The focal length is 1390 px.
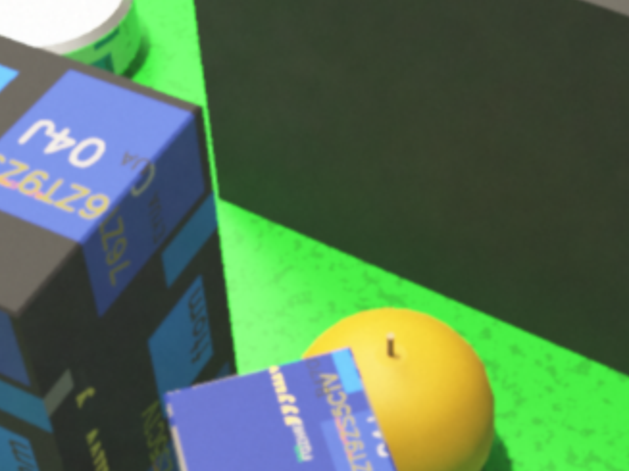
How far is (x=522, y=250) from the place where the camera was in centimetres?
51.7

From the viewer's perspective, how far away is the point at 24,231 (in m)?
0.31

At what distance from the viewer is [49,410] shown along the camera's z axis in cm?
31.7

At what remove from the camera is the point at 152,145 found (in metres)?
0.32

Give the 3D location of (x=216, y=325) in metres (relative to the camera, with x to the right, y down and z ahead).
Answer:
(-0.027, 0.025, 0.385)

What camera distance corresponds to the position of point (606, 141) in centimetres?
45.6

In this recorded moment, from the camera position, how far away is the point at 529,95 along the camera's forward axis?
1.512 feet

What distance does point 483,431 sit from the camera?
18.36 inches

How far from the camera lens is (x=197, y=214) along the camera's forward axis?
35.0 centimetres

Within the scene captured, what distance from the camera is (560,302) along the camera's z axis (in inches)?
20.70
